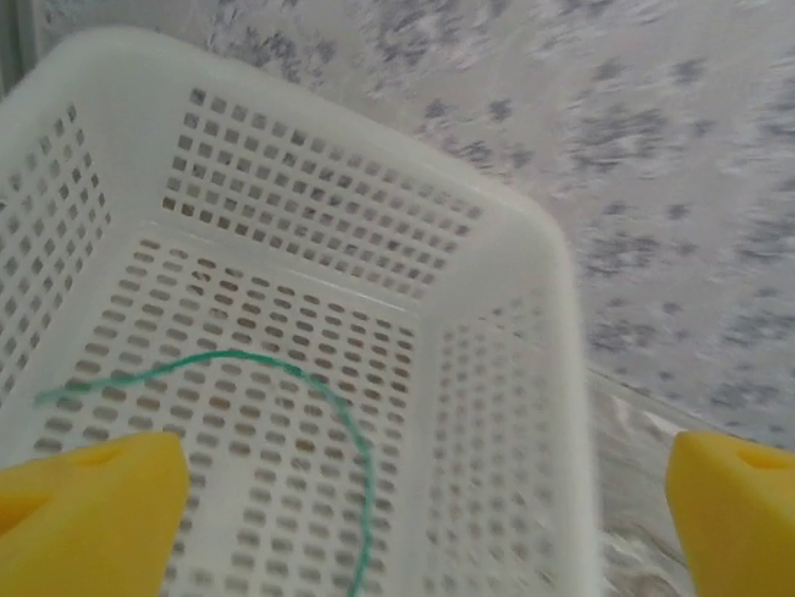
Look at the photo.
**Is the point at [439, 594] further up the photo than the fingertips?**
no

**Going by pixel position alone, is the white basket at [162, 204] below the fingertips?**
no

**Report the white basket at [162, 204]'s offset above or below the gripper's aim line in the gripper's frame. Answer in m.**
down: 0.039 meters

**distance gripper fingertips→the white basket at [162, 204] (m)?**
0.269 meters

